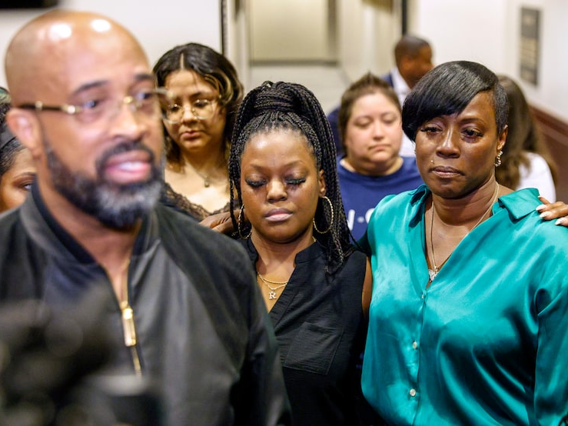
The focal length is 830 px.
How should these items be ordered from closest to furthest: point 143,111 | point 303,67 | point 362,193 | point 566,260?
point 143,111 < point 566,260 < point 362,193 < point 303,67

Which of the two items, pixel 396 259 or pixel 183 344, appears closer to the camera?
pixel 183 344

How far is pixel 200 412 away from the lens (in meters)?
1.17

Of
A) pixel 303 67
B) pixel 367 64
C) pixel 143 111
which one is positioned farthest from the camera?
pixel 303 67

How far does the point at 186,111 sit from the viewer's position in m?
2.49

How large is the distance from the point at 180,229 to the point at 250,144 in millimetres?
710

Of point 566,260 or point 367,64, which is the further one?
point 367,64

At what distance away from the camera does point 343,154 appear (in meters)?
3.10

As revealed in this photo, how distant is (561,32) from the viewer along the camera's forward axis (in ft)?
21.8

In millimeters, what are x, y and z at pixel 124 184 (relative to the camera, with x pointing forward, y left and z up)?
(1108, 213, 39)

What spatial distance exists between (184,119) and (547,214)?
118cm

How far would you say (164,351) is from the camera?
1.16 meters

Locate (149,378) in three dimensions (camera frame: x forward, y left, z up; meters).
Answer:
(1.10, 0.18, -0.22)

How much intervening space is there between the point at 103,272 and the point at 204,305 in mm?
160

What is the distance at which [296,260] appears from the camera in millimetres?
1946

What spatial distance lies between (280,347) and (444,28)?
5.31 metres

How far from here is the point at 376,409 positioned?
74.0 inches

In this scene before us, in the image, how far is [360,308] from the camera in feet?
6.26

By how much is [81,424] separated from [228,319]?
1.39ft

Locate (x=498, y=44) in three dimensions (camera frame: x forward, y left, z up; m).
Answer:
(7.52, -1.95, 1.53)

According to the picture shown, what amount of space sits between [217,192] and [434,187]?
0.91m

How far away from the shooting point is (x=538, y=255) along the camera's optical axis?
1.66m
